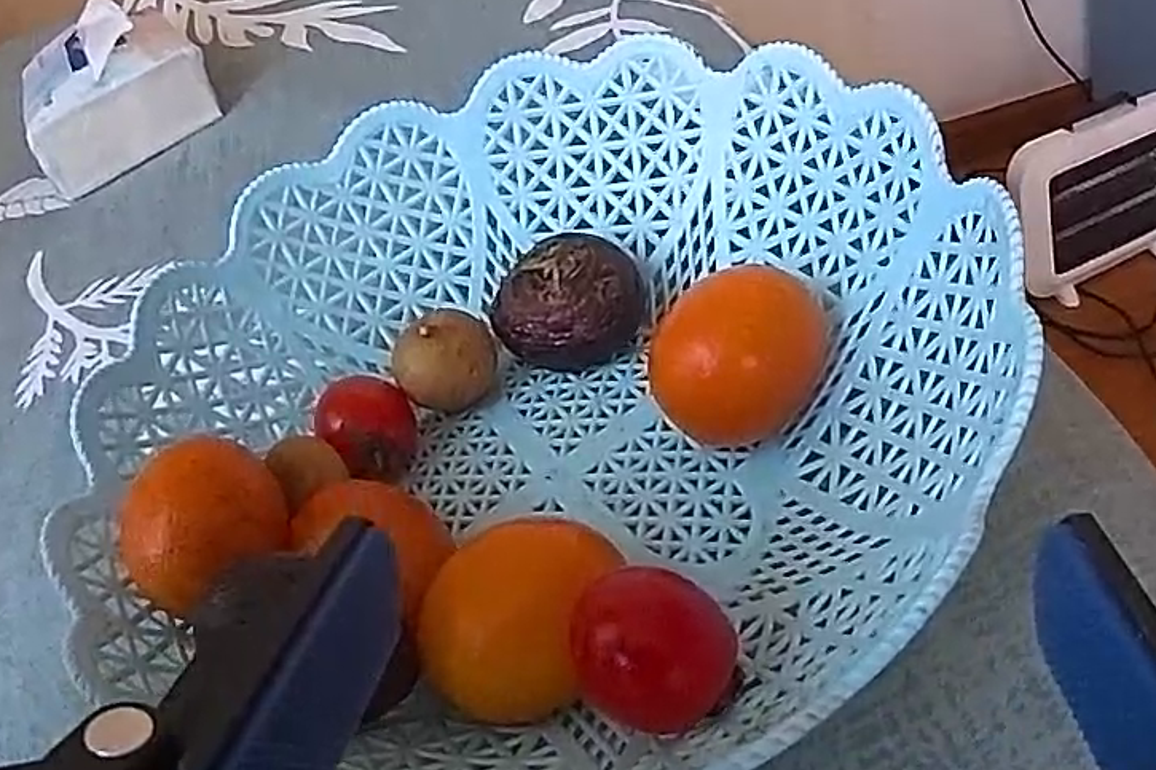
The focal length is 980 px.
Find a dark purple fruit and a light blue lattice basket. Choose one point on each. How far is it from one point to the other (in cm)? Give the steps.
Dark purple fruit: pixel (573, 305), depth ~ 24.1 cm
Light blue lattice basket: pixel (829, 536), depth ~ 19.1 cm
Offset in the image plane ~ 7.3 cm
Depth offset = 24.1 - 19.1 = 5.0 cm
Total distance = sqrt(offset in the image plane**2 + depth offset**2) = sqrt(7.3**2 + 5.0**2) = 8.8 cm
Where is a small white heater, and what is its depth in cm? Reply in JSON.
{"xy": [1096, 190], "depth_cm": 125.9}
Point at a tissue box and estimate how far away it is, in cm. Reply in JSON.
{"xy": [147, 96], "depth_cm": 40.1}
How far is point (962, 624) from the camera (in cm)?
17.7
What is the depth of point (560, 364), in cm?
24.6
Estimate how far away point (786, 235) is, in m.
0.248
